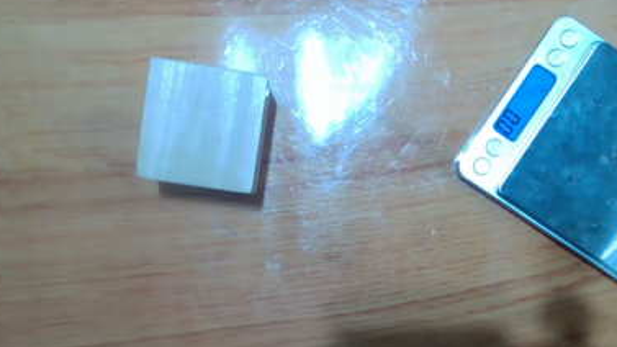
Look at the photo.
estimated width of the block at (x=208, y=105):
6 centimeters
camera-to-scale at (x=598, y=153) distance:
41 centimeters
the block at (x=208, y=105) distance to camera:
37 centimeters
